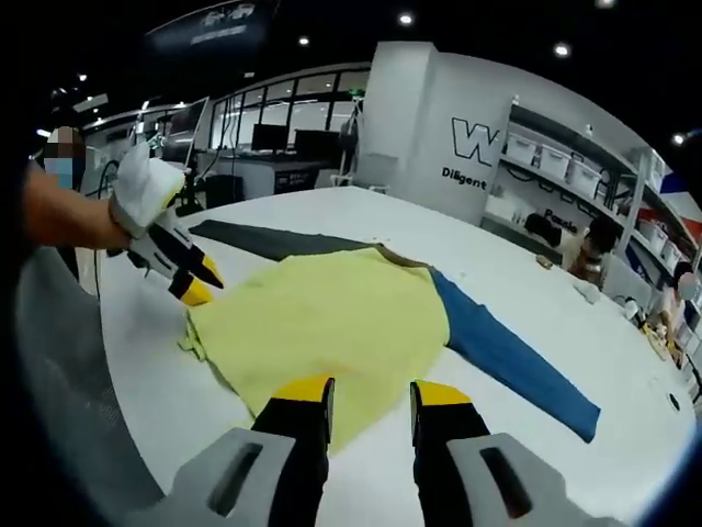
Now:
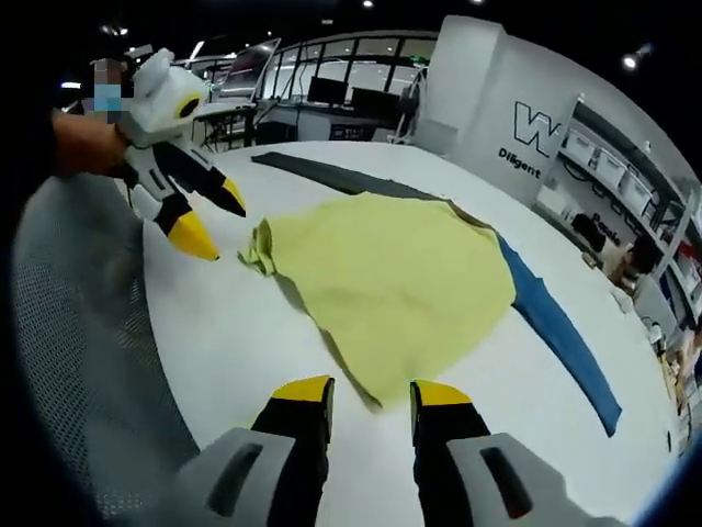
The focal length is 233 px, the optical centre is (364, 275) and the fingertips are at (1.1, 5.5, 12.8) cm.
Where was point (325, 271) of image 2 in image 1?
[251, 353]
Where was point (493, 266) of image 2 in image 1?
[425, 307]
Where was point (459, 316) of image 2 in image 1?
[385, 372]
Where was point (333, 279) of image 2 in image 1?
[256, 360]
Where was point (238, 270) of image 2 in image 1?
[176, 358]
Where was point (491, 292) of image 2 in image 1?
[422, 337]
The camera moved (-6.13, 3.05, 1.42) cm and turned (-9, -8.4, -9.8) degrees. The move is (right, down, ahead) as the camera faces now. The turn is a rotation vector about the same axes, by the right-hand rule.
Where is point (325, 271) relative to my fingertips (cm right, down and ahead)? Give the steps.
Same point in image 1: (251, 353)
Lens distortion: too large to triangulate
Estimated depth ≈ 22.1 cm
Right of the camera = (x − centre x) × depth / focal length = (325 − 364) × 22.1 / 233 = -3.7 cm
Down from the camera = (y − centre y) × depth / focal length = (271 − 275) × 22.1 / 233 = -0.4 cm
Offset = (right, down, depth) − fingertips = (-3.7, -0.4, 22.1) − (1.1, 5.5, 12.8) = (-4.8, -5.9, 9.3) cm
Is that point where the fingertips would close? no
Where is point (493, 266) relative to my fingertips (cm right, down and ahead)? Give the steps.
Same point in image 1: (425, 307)
Lens distortion: too large to triangulate
Estimated depth ≈ 31.1 cm
Right of the camera ≈ 19.3 cm
Down from the camera ≈ -1.4 cm
Offset = (right, down, depth) − fingertips = (19.3, -1.4, 31.1) − (1.1, 5.5, 12.8) = (18.2, -6.9, 18.3) cm
Is that point where the fingertips would close? no
